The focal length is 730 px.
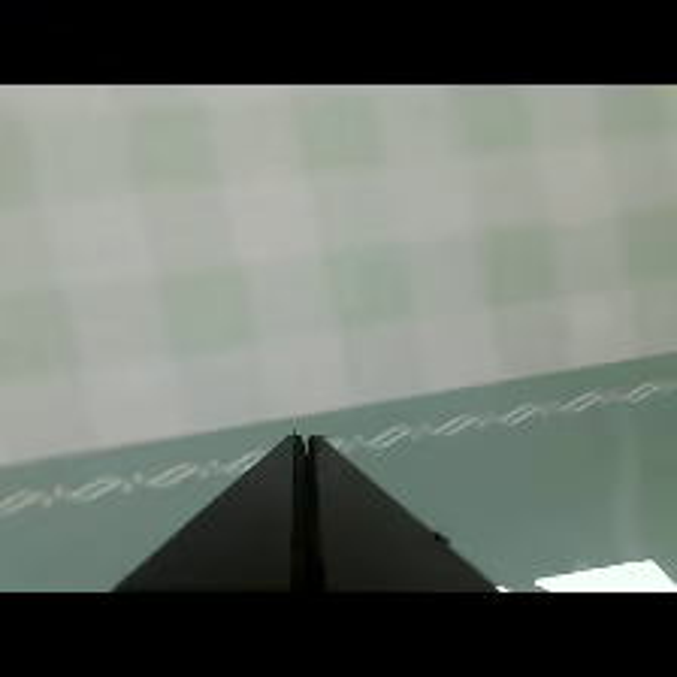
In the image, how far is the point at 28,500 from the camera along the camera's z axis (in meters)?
0.321

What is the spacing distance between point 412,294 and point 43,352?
0.171 metres

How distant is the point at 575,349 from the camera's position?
37.3 centimetres

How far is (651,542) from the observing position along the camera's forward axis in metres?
0.390

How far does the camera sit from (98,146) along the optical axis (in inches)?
12.53

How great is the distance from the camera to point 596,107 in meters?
0.369

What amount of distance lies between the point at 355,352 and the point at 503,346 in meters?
0.077

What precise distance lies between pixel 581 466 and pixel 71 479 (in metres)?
0.253

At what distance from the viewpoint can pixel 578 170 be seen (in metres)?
0.368

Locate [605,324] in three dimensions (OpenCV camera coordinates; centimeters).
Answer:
(15.0, -1.3, 37.5)

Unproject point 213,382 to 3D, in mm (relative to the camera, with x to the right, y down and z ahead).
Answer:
(-47, 15, 334)

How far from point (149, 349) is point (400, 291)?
0.397 feet

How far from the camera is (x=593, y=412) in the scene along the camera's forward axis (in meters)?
0.377

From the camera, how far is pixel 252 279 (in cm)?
33.5

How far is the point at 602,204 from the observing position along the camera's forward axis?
37.2 cm

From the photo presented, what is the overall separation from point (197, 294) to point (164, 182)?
0.052 metres

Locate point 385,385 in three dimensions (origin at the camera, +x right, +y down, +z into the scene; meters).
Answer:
(0.034, 0.017, 0.352)

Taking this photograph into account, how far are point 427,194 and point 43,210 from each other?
0.176 meters
